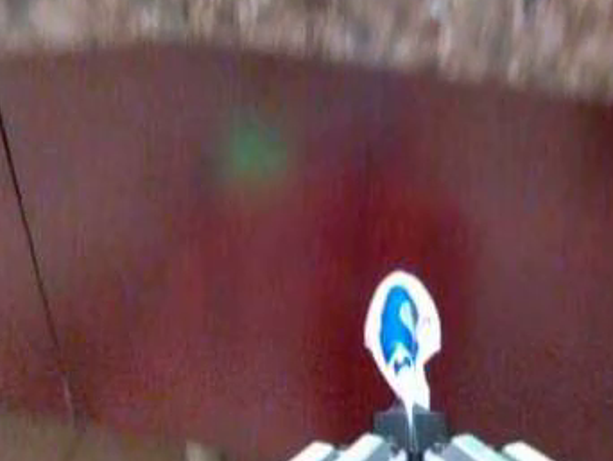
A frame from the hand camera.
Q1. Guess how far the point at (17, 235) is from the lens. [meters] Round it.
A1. I'd say 0.59m.

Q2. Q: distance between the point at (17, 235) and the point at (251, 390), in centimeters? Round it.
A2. 25cm or so.

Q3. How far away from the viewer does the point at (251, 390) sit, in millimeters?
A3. Around 615mm.

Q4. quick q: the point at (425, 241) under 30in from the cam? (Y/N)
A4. Y.

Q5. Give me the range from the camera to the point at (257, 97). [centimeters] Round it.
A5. 47cm.

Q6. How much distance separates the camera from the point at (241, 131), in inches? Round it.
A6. Maybe 19in.

